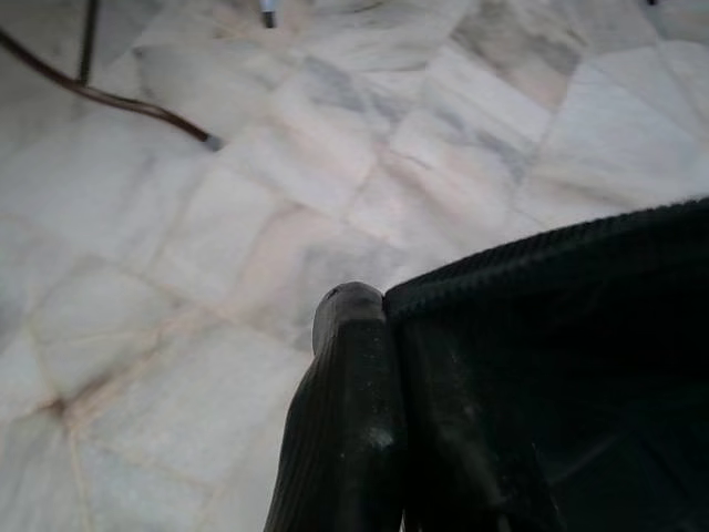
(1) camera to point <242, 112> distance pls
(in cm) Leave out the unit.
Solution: 83.6
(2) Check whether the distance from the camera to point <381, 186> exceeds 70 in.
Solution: Nope.
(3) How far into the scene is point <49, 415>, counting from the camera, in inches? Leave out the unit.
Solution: 24.0
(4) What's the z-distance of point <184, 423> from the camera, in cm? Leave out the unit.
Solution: 62.0
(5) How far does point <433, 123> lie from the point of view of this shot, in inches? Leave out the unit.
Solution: 34.9
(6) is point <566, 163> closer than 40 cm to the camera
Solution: Nope.
